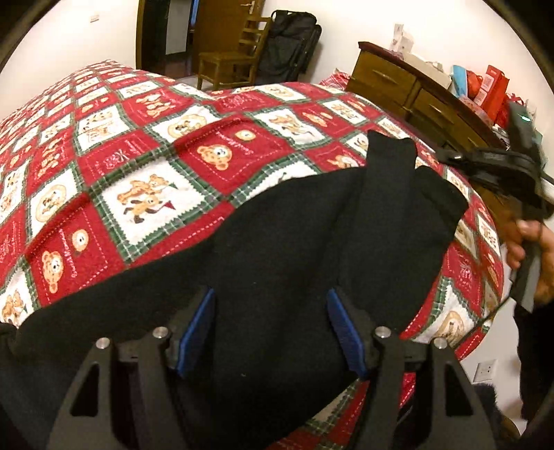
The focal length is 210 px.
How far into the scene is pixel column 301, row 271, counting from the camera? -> 0.133 m
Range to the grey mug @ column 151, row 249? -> grey mug not found
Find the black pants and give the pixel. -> column 277, row 249
